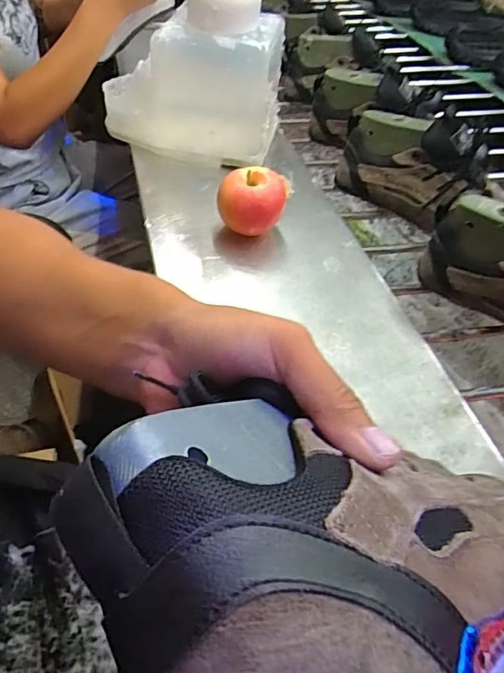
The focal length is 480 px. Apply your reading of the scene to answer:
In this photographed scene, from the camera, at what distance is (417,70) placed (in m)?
1.08

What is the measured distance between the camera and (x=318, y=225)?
1.936 ft

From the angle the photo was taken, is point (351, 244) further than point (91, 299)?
Yes

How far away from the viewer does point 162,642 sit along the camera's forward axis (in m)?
0.12

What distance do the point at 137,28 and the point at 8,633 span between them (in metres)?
0.84

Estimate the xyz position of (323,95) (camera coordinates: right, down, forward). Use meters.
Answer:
(0.111, -0.376, 0.723)

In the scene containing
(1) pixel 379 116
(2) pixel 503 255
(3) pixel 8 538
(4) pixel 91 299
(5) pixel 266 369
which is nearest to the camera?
(5) pixel 266 369

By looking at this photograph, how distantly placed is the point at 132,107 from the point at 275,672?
672 mm

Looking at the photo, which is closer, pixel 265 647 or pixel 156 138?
pixel 265 647

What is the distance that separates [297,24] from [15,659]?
105.1 cm

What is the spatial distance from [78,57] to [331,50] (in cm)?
44.7

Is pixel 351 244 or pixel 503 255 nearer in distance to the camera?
pixel 503 255

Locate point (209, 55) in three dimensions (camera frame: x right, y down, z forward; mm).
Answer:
(-52, -347, 550)

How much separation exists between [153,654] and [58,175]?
0.93 meters

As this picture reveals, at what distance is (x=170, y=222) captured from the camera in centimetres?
56.1

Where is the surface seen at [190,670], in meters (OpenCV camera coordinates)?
(-0.015, 0.072, 0.117)

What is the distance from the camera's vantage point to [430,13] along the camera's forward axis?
1.28 m

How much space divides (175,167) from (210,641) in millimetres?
615

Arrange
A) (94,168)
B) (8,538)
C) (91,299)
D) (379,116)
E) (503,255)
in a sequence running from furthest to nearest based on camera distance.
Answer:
(94,168)
(379,116)
(503,255)
(8,538)
(91,299)

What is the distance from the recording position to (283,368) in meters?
0.22

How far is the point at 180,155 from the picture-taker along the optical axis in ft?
2.13

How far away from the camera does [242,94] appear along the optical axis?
0.59 m

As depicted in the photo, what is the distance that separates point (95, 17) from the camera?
0.63 meters
